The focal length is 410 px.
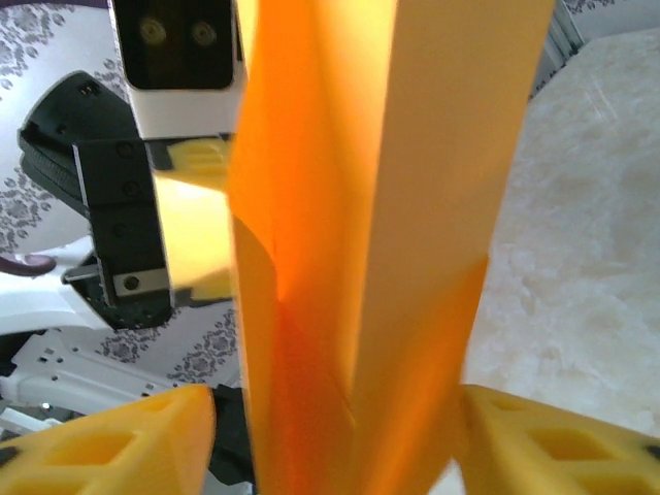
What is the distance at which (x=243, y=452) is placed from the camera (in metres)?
0.429

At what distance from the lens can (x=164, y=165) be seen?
11.9 centimetres

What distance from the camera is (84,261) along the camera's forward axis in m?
0.292

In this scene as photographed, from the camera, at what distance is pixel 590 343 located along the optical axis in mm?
349

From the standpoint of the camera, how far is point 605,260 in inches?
15.31

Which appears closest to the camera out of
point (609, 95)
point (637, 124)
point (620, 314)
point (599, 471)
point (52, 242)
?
point (599, 471)

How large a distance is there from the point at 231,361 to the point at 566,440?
78.4 cm

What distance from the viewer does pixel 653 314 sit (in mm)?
328

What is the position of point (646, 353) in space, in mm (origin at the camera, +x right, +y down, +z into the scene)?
(247, 79, 313)

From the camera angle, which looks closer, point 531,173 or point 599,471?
point 599,471

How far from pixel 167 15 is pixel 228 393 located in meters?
0.402

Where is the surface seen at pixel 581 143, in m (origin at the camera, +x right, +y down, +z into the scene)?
(0.324, -0.139, 0.518)

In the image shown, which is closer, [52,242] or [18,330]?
[18,330]

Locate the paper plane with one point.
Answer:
(330, 206)

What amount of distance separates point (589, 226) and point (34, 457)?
1.609 feet

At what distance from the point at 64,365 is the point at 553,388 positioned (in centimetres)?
46.8

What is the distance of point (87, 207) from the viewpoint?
15.3 cm

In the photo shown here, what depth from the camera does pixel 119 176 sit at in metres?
0.154
